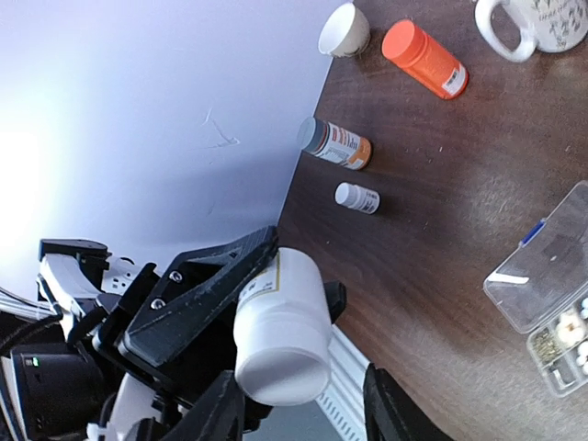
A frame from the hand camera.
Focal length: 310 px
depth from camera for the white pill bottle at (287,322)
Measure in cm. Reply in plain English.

From the viewpoint of this photo, the white pill bottle at (287,322) is 9 centimeters away.

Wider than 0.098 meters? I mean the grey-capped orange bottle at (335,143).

No

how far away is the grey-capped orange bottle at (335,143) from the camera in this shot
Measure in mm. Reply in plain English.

From the lens, the grey-capped orange bottle at (335,143) is about 431 millimeters away.

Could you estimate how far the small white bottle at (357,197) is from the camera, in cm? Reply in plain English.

The camera sees the small white bottle at (357,197) at a depth of 41 centimeters.

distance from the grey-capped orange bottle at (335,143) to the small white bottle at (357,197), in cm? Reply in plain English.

The distance from the grey-capped orange bottle at (335,143) to the small white bottle at (357,197) is 8 centimeters.

